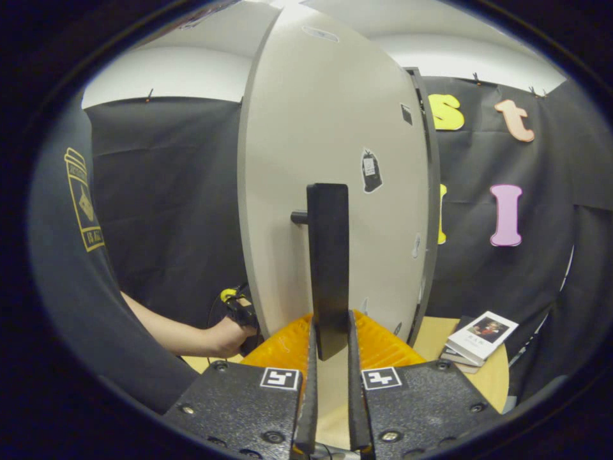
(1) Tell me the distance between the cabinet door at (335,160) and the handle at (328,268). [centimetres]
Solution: About 9.5 cm
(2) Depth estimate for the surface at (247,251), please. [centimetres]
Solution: About 11.8 cm
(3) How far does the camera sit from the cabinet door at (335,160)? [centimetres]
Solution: About 15.1 cm
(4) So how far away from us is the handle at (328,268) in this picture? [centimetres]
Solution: About 11.5 cm
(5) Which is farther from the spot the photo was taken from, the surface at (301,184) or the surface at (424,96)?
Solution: The surface at (424,96)
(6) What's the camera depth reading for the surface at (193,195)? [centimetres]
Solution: About 83.5 cm
